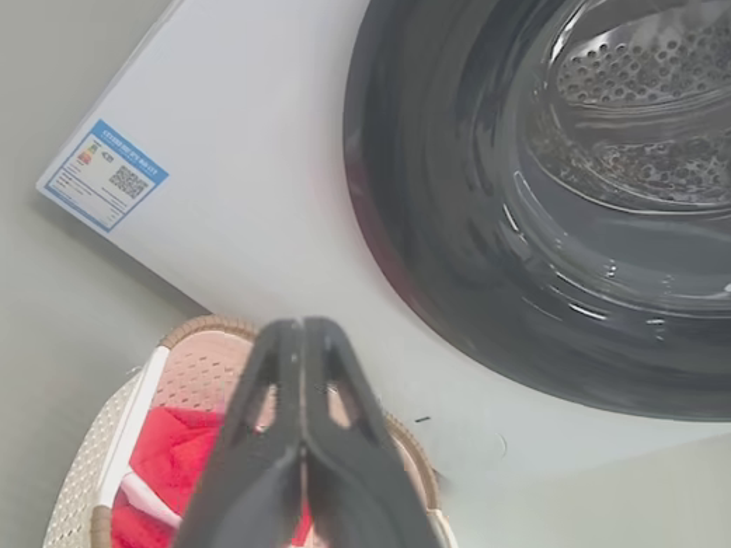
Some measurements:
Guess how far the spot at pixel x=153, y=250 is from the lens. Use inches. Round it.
24 in.
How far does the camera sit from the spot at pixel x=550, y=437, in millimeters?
I'd estimate 721 mm.
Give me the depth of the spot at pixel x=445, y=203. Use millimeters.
481 mm.
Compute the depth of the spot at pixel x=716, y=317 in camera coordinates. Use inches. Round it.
Around 21 in.
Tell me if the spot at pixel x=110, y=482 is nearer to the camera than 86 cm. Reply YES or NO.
YES
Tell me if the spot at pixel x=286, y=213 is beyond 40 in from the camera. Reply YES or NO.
NO
